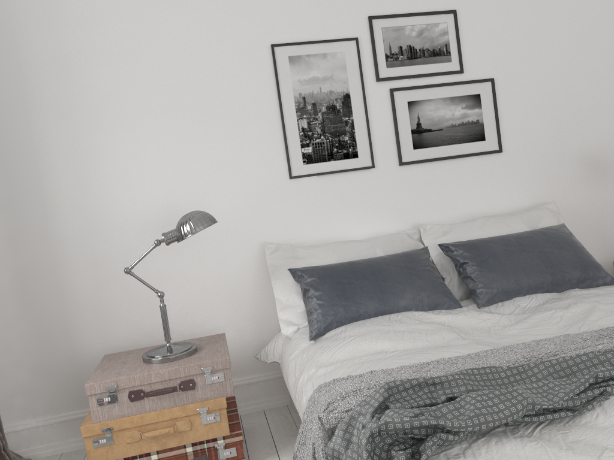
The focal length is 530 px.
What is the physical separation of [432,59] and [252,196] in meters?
1.44

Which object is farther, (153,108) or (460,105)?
(460,105)

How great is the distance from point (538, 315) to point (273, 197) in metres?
1.60

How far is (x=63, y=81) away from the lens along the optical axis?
2.97 meters

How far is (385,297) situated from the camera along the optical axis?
2671 millimetres

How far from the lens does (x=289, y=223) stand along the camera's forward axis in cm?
325

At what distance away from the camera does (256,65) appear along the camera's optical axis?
318 cm

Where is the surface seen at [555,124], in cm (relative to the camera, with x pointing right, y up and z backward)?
(167, 71, -358)

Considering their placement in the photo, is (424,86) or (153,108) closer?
(153,108)

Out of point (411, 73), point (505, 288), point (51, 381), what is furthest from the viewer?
point (411, 73)

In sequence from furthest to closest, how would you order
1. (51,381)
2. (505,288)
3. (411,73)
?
(411,73) > (51,381) > (505,288)

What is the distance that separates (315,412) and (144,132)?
194 centimetres

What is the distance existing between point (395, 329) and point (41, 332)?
198cm

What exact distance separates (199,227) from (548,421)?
168 cm

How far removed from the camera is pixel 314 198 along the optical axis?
327 centimetres

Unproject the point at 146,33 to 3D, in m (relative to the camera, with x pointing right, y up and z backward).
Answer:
(-0.92, 1.13, -3.05)

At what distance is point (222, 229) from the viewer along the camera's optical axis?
3.17 m

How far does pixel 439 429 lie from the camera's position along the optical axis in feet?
4.65

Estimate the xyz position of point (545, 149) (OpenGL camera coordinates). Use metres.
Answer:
(1.61, 0.54, -3.57)

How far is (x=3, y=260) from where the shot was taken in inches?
116

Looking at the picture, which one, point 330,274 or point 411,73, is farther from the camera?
point 411,73

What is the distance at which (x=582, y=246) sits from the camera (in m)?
3.00

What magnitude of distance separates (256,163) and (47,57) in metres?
1.29
